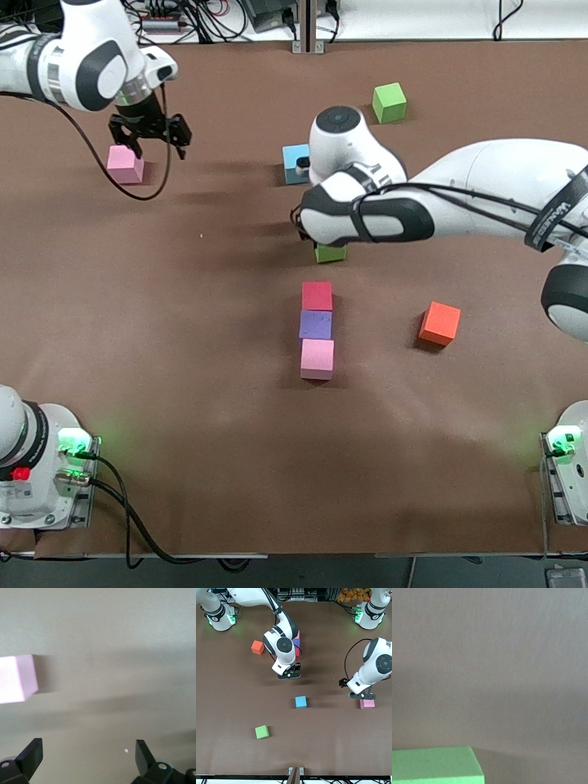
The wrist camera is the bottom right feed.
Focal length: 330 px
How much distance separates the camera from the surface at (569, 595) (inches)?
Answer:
Roughly 6.9 inches from the viewpoint.
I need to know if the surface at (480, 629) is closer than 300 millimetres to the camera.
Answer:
yes
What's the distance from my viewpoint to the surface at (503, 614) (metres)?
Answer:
Somewhere near 0.172 metres.
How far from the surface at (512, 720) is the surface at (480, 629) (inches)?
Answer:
I'd say 2.0 inches.
